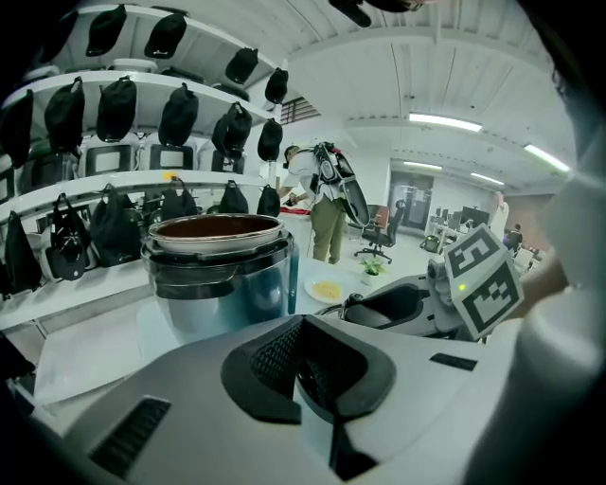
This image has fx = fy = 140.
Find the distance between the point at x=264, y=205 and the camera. 0.802 m
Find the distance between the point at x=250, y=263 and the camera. 0.145 m
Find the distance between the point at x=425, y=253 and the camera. 2.927 m
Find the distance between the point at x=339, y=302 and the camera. 0.375 m
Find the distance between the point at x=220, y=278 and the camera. 0.113 m
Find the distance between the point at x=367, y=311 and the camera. 0.194 m
